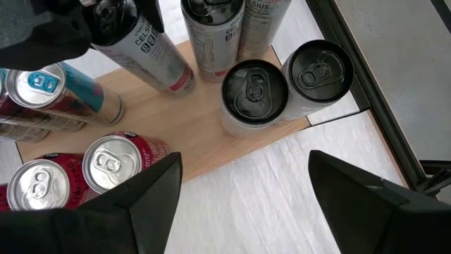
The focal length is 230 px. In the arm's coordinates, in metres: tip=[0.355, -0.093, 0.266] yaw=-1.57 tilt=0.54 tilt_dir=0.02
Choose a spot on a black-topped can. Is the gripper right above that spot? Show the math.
Black-topped can: at (318, 69)
Where the gripper would land: (233, 167)
Offset right in the image ≈ 0.065 m
Offset up in the image ≈ 0.078 m
Image right, in the arm's axes = (cos(yaw), sin(yaw)) = (cos(-1.57), sin(-1.57)) = (0.001, -1.000)
Image up, in the arm's axes = (-sin(yaw), cos(yaw)) = (1.000, 0.001)
Move = offset right × image right + offset up × image up = 0.065 × (0.001, -1.000) + 0.078 × (1.000, 0.001) = (0.078, -0.065) m
New position = tip + move = (0.355, -0.093) + (0.078, -0.065) = (0.433, -0.158) m
Length of the move = √(0.078² + (-0.065)²) = 0.102 m
Lined up (within 0.02 m)? 0.102 ≥ 0.02, so no
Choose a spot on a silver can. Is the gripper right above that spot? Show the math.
Silver can: at (53, 90)
Where the gripper would land: (233, 167)
Offset right in the image ≈ -0.166 m
Offset up in the image ≈ 0.068 m
Image right, in the arm's axes = (cos(yaw), sin(yaw)) = (cos(-1.57), sin(-1.57)) = (0.001, -1.000)
Image up, in the arm's axes = (-sin(yaw), cos(yaw)) = (1.000, 0.001)
Move = offset right × image right + offset up × image up = -0.166 × (0.001, -1.000) + 0.068 × (1.000, 0.001) = (0.068, 0.166) m
New position = tip + move = (0.355, -0.093) + (0.068, 0.166) = (0.423, 0.073) m
Length of the move = √(0.068² + 0.166²) = 0.179 m
Lined up (within 0.02 m)? 0.179 ≥ 0.02, so no
